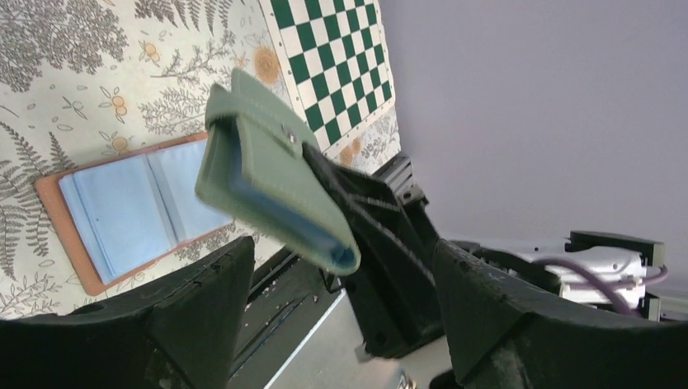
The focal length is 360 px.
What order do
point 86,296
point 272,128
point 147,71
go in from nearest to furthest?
point 272,128 < point 86,296 < point 147,71

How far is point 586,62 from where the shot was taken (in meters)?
0.62

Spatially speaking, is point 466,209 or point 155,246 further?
point 466,209

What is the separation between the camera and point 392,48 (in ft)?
2.54

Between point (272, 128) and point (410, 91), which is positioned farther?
point (410, 91)

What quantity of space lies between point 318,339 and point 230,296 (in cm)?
49.7

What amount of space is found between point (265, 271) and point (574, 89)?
2.057 ft

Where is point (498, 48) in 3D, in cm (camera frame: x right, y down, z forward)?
(29.6, -28.0, 67.6)

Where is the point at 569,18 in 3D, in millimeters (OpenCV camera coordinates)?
(387, -302, 604)

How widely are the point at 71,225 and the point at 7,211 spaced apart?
0.04m

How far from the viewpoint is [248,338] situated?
445mm

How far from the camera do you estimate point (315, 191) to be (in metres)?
0.16

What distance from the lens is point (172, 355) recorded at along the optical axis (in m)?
0.08

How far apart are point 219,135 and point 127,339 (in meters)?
0.10

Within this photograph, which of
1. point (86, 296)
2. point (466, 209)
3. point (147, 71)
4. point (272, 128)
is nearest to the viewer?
point (272, 128)

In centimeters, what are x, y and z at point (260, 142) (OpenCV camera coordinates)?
(-3.4, -2.1, 14.5)

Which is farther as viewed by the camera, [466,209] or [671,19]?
[466,209]

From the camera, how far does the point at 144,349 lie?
66 millimetres

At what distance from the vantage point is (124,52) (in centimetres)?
31.1

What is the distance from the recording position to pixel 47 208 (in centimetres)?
26.5

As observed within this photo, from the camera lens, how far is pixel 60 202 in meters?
0.27

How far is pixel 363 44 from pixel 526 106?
34.3 cm

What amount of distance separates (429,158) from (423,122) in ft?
0.29
